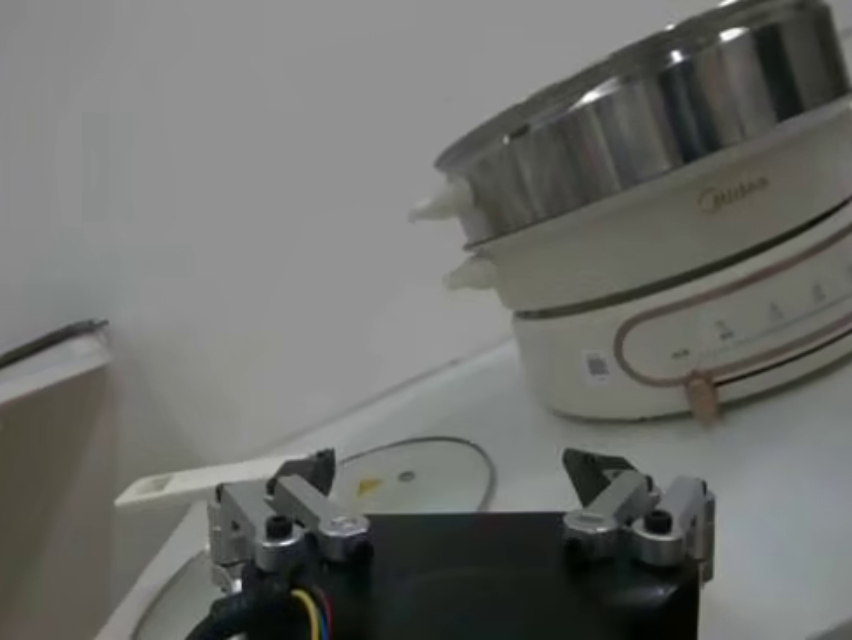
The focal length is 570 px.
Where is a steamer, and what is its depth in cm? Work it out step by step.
Location: (644, 120)
Edges: (595, 64), (764, 389)
Apparent size = √((764 − 595)² + (389 − 64)²) = 366 px
Real size ≈ 20.8 cm
Distance from the camera = focal length × real size / apparent size = 570 × 20.8 / 366 = 32.4 cm
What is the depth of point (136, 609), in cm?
45.9
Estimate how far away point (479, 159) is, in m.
0.381
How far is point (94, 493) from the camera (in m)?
0.777
